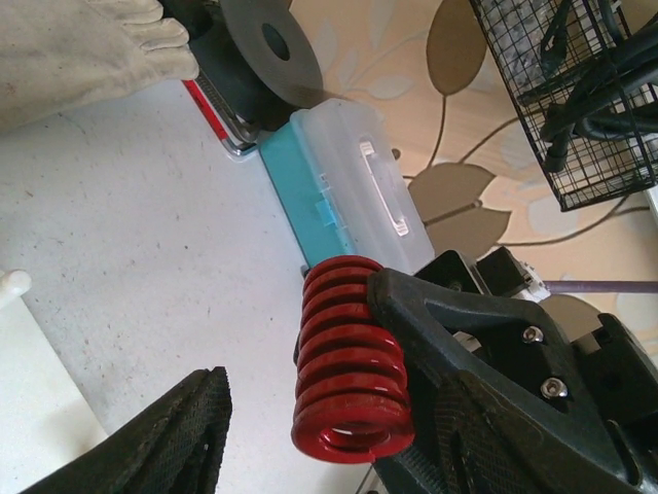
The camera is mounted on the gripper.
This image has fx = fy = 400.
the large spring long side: 5.3 cm
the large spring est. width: 2.6 cm
